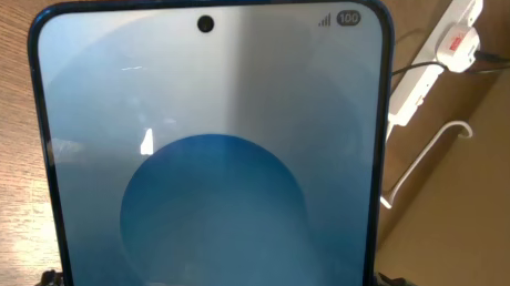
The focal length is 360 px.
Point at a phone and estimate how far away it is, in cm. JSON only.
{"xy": [212, 96], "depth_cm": 7.8}
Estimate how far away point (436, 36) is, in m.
0.515
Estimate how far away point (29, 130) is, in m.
0.246
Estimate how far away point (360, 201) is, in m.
0.083
